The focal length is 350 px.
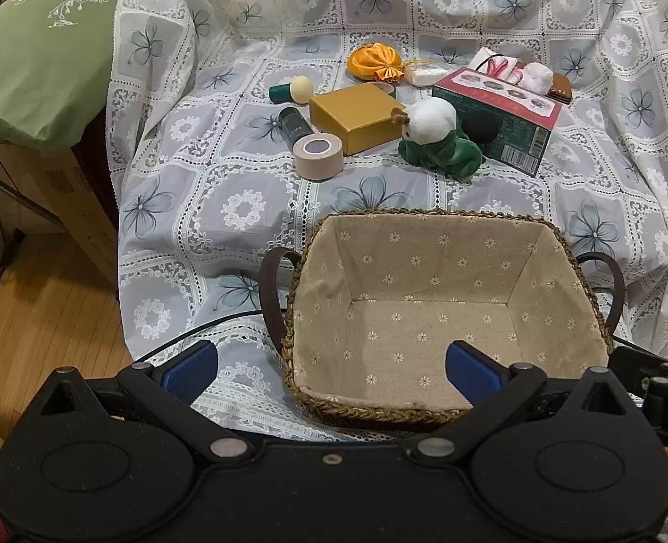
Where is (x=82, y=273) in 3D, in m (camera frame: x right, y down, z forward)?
(-0.874, 0.014, 0.995)

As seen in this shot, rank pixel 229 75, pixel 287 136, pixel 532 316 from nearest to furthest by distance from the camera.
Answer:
pixel 532 316
pixel 287 136
pixel 229 75

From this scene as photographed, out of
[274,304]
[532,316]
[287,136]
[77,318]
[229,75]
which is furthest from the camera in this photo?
[77,318]

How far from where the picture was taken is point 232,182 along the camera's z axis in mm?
344

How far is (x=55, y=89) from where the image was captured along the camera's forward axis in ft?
0.847

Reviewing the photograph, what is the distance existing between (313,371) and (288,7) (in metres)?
0.603

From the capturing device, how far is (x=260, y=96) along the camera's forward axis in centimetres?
44.0

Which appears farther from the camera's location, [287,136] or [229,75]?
[229,75]

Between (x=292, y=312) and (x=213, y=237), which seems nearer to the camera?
(x=292, y=312)

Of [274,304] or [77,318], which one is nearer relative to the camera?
[274,304]

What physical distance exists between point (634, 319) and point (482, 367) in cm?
45.1

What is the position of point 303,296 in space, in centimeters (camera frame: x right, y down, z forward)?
(-2.3, 1.8, 25.7)

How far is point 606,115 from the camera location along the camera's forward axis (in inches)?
15.71

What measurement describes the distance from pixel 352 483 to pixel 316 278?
0.233 m

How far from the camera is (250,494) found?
48 millimetres

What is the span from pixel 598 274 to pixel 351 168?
0.295 m

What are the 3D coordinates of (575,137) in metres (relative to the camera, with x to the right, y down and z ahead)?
(0.339, -0.185, 0.381)

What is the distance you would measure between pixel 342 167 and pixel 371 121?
62mm

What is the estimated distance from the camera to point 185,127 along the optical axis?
0.398 metres

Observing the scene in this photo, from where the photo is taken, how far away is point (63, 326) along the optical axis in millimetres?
886

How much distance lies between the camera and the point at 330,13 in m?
0.499

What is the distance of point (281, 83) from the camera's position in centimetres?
46.4

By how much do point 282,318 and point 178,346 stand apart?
17.1 centimetres
